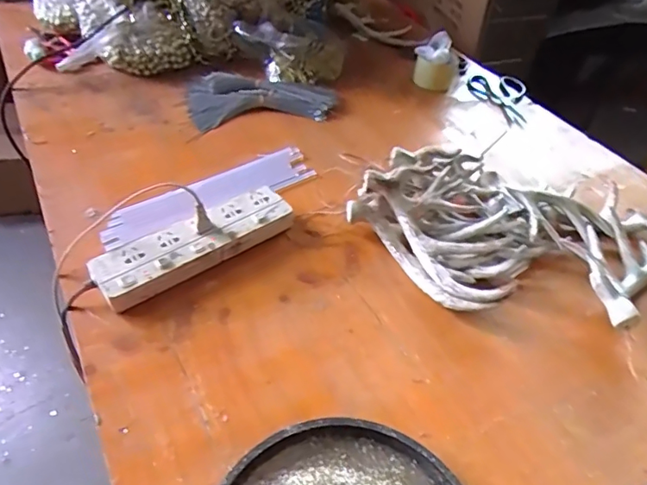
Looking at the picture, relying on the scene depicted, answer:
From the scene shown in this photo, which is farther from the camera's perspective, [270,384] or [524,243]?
[524,243]

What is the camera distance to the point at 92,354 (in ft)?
1.74

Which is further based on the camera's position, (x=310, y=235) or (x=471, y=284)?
(x=310, y=235)

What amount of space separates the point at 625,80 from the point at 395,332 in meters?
1.95

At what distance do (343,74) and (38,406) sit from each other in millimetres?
987

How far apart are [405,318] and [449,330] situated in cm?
5.2

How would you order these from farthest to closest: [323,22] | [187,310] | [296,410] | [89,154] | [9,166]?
[9,166]
[323,22]
[89,154]
[187,310]
[296,410]

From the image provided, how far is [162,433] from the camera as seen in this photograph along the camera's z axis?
18.77 inches

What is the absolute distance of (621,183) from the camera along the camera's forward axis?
85.1 cm

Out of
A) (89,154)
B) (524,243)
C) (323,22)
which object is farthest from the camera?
(323,22)

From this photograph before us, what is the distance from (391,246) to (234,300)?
0.22 meters

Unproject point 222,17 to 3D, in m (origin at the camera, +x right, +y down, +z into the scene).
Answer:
(-0.201, -0.450, 1.009)

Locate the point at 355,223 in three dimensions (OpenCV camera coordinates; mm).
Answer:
(44, -26, 688)

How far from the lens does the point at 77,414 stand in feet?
3.68

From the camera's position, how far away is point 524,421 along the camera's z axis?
514 millimetres

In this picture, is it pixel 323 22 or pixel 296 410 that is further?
pixel 323 22

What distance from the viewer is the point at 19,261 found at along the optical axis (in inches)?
58.96

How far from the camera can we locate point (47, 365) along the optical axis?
1.18 m

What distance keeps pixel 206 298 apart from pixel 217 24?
2.182ft

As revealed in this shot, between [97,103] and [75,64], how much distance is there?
142 millimetres

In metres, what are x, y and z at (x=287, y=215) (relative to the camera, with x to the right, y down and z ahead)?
(-0.048, -0.036, 0.678)

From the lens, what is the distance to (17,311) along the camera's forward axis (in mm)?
1289

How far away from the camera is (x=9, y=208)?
1.55m
